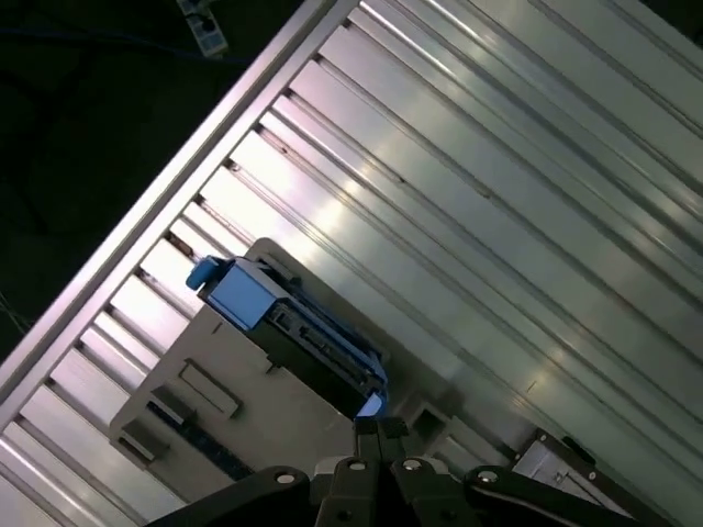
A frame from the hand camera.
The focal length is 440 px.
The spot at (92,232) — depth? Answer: Approx. 1214 mm
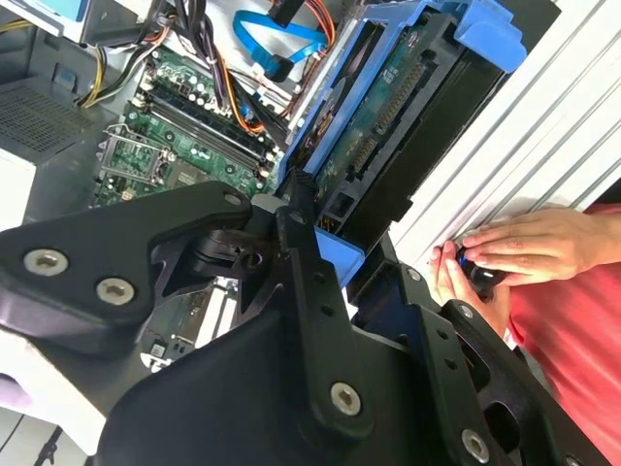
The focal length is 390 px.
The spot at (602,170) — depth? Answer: Approx. 463 mm
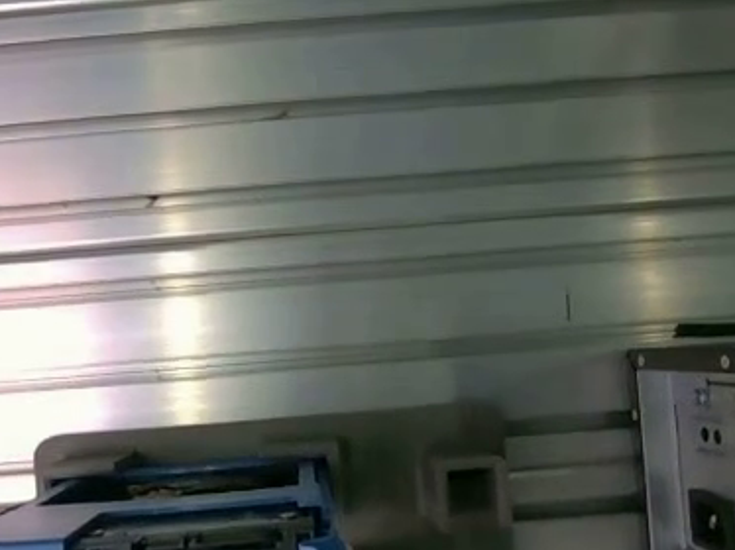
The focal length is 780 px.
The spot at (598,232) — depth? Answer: Approx. 386 mm
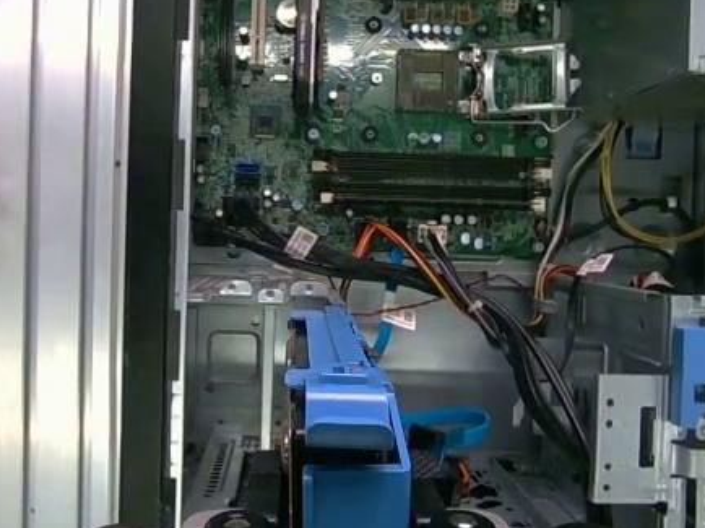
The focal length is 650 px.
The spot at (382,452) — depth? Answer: Approx. 132 mm
